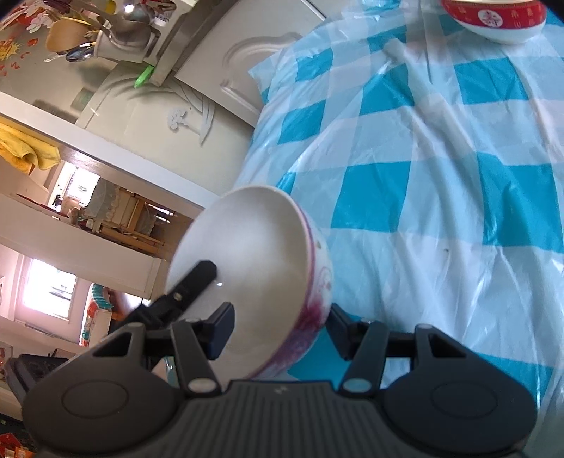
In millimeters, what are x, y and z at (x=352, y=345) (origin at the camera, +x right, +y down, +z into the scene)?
(28, 39, 95)

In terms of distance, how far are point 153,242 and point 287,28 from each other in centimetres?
236.6

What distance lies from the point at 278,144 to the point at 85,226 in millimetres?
2548

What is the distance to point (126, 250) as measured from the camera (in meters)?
2.041

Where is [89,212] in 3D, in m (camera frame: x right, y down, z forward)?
(-1.647, -0.294, 1.829)

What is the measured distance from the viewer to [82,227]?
79.62 inches

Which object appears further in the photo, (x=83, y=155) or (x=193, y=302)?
(x=83, y=155)

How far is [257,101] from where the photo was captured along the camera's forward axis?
53.6cm

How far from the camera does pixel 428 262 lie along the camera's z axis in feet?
0.397

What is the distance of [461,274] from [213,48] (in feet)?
1.761

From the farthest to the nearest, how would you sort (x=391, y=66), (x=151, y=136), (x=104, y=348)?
1. (x=151, y=136)
2. (x=391, y=66)
3. (x=104, y=348)

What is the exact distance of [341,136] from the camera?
20.1 cm

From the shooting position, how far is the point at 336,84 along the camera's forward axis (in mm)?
230

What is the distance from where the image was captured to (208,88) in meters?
0.524

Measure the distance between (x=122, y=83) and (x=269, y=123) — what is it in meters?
0.512

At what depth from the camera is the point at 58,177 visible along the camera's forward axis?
3.150 metres

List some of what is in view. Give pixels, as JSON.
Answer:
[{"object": "red bowl", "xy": [494, 21]}]

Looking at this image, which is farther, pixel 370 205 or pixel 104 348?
pixel 370 205
